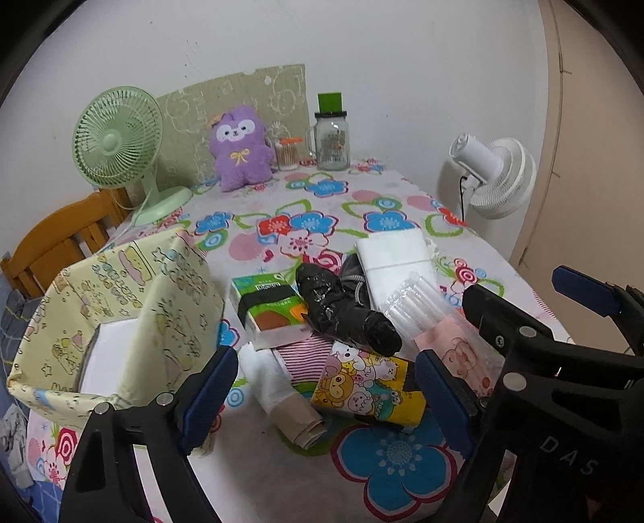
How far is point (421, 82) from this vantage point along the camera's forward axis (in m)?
0.51

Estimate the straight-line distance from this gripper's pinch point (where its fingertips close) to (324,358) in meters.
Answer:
0.07

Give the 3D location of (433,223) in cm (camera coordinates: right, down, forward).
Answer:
(16.0, -8.4, 33.2)

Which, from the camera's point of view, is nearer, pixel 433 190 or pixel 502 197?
pixel 502 197

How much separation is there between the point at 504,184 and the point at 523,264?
0.74 metres

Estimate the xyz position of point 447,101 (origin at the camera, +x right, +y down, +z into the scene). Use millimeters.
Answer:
(390, -572, 560)

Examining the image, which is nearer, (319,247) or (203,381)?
(203,381)

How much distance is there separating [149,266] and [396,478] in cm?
25.5

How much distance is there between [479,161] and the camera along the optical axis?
0.54 meters

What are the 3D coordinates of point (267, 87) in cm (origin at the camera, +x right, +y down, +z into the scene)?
(-14.2, -48.5, 46.8)

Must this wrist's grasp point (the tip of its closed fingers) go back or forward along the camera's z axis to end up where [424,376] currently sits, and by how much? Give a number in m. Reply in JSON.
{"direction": "back", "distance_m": 0.034}

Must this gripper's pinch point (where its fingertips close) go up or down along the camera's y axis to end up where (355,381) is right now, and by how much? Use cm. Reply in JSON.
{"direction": "down", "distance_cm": 3.0}

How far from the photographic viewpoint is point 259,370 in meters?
0.17

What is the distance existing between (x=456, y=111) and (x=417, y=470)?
0.91 metres

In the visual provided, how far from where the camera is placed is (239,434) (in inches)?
5.74

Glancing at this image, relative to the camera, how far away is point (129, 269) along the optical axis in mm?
179

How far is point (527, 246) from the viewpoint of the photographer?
3.094ft

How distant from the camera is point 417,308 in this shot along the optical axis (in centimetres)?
17.5

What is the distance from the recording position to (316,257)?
291mm

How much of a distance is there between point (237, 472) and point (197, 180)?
67.8cm

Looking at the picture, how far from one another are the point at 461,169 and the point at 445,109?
240 millimetres

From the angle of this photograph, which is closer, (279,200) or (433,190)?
(279,200)

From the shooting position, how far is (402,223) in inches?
13.18

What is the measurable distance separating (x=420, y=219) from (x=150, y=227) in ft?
1.70

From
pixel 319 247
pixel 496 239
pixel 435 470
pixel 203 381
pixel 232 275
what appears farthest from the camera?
pixel 496 239

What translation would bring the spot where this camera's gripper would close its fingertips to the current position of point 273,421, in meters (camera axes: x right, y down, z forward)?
(-0.033, 0.056, 0.010)

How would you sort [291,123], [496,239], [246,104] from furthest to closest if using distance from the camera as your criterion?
[496,239] > [291,123] > [246,104]
